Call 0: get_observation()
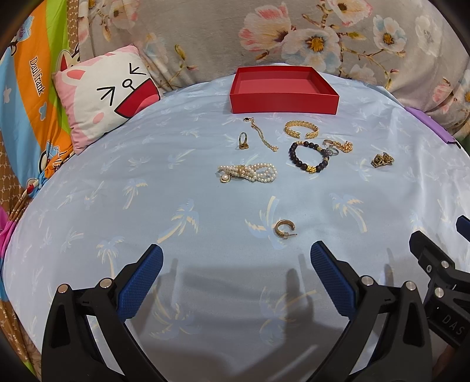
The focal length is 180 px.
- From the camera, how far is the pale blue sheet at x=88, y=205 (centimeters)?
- Depth: 20.6 cm.
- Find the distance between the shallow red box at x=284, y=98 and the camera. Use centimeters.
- About 33.2 cm.
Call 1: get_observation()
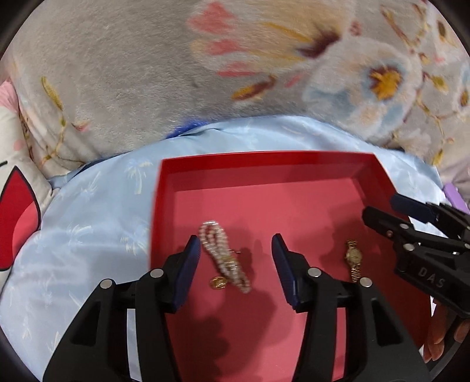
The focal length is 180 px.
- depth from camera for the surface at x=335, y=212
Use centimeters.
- About 18.1 cm from the camera.
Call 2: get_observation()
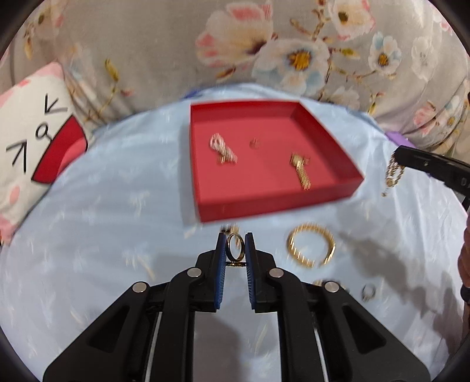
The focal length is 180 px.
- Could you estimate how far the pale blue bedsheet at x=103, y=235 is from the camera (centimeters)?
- 19.1 cm or so.
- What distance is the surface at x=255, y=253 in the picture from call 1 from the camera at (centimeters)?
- Depth: 15.6 cm.
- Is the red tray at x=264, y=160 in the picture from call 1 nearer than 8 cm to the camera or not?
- Nope
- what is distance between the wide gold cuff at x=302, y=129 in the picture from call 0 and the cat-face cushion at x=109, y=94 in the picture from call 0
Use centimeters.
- It's about 54.3 cm.
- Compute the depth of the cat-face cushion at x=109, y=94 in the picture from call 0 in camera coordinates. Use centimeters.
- I'd say 39.0 cm.
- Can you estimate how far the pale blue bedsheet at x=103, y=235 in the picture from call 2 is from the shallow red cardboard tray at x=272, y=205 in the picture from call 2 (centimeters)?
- They're about 22.9 cm apart.
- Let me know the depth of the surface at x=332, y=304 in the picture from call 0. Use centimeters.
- The camera is 9.9 cm from the surface at x=332, y=304 in the picture from call 0.
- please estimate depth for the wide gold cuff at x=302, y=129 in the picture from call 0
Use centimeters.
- 29.2 cm from the camera.
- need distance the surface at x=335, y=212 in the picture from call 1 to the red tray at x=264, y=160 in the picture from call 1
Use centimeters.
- Approximately 10.1 cm.
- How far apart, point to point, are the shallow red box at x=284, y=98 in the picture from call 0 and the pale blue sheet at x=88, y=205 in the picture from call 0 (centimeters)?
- About 40.8 cm.
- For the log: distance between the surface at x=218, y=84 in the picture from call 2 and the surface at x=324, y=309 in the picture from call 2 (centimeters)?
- ~48.4 cm
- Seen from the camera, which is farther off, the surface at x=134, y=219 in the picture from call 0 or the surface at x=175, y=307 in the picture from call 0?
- It's the surface at x=134, y=219 in the picture from call 0.
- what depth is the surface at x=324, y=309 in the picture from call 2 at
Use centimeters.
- 5.2 cm from the camera.
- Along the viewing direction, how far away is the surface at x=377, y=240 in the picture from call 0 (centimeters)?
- 12.6 cm from the camera.
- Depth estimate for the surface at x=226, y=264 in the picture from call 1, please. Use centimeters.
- 14.3 cm or so.
